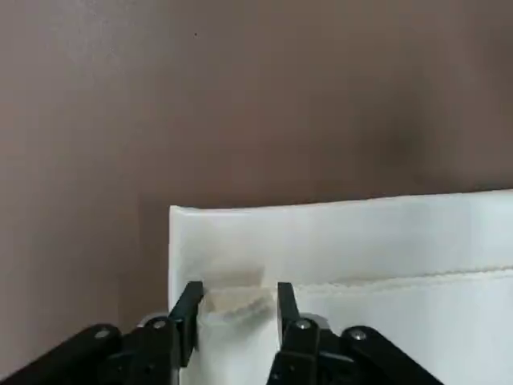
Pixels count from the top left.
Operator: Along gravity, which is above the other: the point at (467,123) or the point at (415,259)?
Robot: The point at (415,259).
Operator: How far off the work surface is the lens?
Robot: Roughly 18.6 centimetres.
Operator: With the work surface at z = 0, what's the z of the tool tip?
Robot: Roughly 2.6 centimetres.
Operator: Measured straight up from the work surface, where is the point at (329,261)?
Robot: Roughly 2.9 centimetres.
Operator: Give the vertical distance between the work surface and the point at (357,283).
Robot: Roughly 2.9 centimetres.
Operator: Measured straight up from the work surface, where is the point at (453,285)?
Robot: Roughly 3.1 centimetres.
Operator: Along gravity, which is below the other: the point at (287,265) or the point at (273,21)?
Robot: The point at (273,21).
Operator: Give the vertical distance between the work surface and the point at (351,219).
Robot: Roughly 3.2 centimetres.
